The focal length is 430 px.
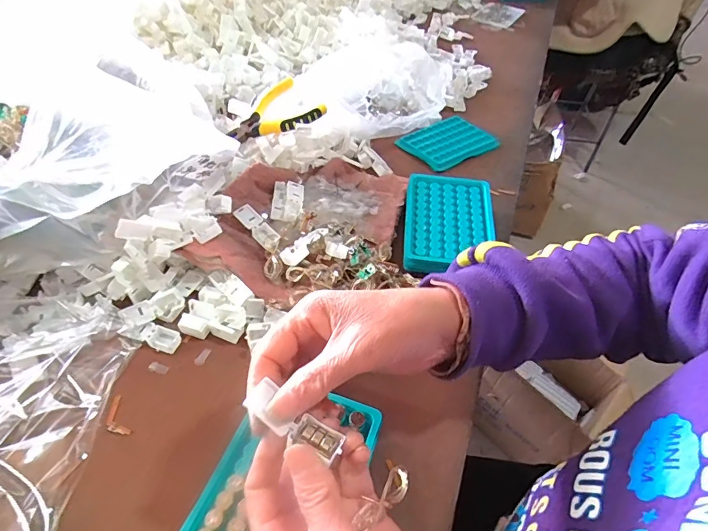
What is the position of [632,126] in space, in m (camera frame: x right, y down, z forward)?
(1.292, -0.645, 1.974)

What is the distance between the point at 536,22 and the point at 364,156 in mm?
721

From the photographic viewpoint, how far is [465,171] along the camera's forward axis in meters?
0.594

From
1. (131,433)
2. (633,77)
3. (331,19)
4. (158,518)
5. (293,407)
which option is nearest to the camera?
(293,407)

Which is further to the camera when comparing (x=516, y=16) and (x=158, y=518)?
(x=516, y=16)

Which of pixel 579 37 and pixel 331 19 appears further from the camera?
pixel 579 37

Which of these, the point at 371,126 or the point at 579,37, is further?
the point at 579,37

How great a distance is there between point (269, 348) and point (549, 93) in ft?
6.201

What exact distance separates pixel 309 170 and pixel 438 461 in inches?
14.49

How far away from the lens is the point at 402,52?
65.4 centimetres

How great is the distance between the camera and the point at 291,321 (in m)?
0.240

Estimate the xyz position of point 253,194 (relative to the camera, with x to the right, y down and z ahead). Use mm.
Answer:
(-114, -80, 482)

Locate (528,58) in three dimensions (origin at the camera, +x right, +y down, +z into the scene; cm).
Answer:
(35.1, -41.7, 85.7)

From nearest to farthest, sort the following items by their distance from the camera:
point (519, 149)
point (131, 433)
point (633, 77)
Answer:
point (131, 433) → point (519, 149) → point (633, 77)

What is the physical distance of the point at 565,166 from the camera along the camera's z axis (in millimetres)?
1857

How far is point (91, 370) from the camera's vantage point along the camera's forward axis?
1.178ft

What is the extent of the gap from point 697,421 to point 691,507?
44 millimetres

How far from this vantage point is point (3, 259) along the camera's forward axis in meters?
0.374

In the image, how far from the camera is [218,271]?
1.372ft

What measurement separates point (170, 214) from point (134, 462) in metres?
0.221

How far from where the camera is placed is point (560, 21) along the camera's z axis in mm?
1429

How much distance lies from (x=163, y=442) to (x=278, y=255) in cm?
19.2

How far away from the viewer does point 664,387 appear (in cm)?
25.6
